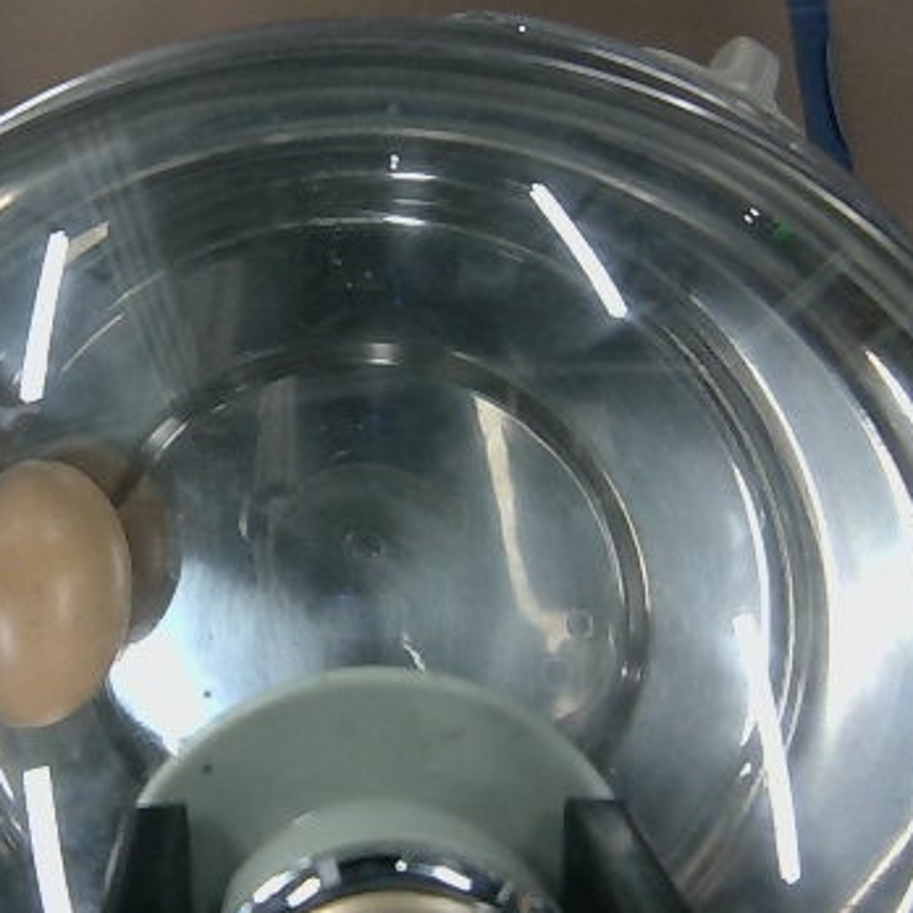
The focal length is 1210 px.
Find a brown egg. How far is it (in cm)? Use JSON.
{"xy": [35, 573], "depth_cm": 26.0}
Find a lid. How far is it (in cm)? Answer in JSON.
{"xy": [468, 350], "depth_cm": 27.7}
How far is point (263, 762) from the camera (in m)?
0.152
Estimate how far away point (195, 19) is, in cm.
31.7
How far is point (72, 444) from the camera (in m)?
0.276
